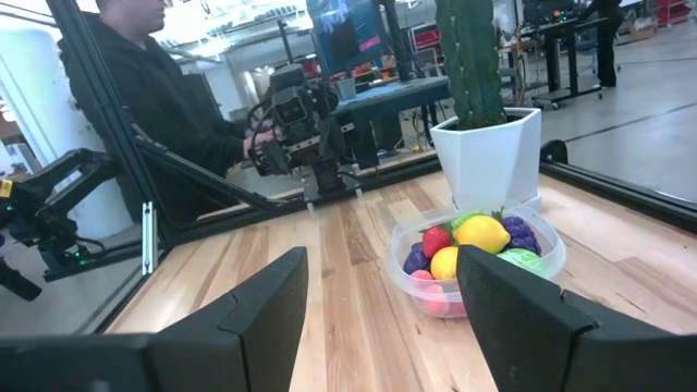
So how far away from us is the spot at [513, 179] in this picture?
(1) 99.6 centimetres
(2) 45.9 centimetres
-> 2
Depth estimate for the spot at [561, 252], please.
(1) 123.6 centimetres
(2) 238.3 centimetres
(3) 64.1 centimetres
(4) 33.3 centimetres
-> 4
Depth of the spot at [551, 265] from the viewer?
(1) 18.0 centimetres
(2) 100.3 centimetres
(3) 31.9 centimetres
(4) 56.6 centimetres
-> 3
